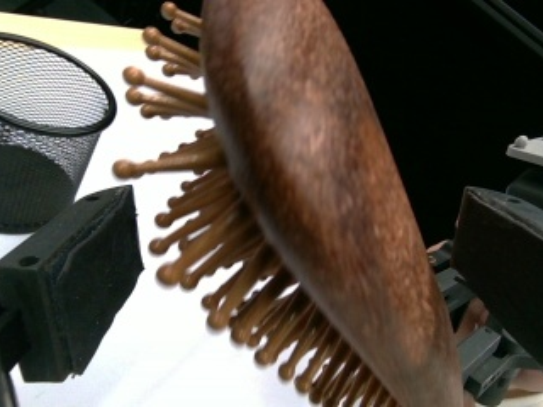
Compared to point [48, 250], how much farther from the lens is point [148, 202]? Report lengths in mm. Answer in JSON.
Answer:
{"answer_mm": 272}
Compared to point [139, 138], how much farther from the lens is point [492, 119]? Report lengths in mm. Answer in JSON.
Answer:
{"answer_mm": 629}
Compared to point [29, 390], how much farther from the lens is point [92, 170]? Report lengths in mm. Answer in JSON.
Answer:
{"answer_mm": 127}
How far is point [136, 329] from me, looking through this camera? Report lengths in mm. Answer in JSON.
Answer:
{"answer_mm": 254}
What's the as-the-crow-flies distance from point [139, 138] to point [148, 202]? Report lengths in mm. Answer in JSON.
Answer:
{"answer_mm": 90}
Give the 3D distance separating point [48, 250] and point [29, 390]. Report lengths in mm. Answer in JSON.
Answer:
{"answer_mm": 186}
